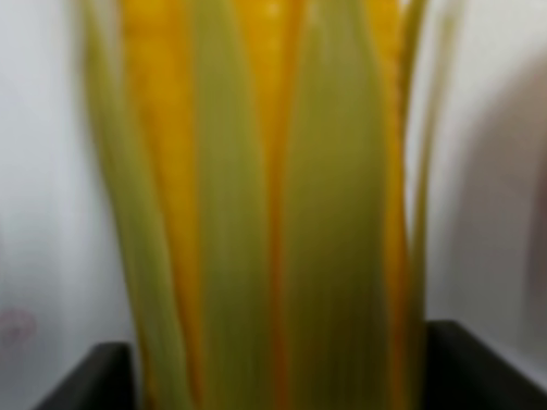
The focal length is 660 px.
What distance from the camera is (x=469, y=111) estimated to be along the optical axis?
0.127 meters

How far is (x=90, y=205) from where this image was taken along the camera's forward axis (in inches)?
5.45

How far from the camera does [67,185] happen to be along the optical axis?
13.8 centimetres

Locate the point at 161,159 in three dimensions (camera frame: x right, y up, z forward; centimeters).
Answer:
(-2.2, 0.9, 12.8)

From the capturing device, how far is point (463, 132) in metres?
0.128

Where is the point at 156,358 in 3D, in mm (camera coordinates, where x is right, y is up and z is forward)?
(-24, -31, 134)

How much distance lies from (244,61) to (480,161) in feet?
0.162

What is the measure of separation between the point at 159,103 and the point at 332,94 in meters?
0.033

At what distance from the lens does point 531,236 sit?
0.131m

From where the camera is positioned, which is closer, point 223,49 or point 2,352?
point 223,49

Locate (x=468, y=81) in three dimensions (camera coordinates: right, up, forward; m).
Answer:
(0.037, 0.023, 0.126)

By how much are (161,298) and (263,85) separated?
4.7 centimetres

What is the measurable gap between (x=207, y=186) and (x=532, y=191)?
0.062 m

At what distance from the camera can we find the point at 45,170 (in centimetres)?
13.8

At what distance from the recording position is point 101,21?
0.130 m

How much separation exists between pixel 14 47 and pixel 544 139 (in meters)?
0.105

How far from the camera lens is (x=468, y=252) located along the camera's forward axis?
0.133 metres

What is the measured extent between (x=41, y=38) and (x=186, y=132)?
36 millimetres

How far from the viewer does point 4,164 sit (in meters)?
0.138
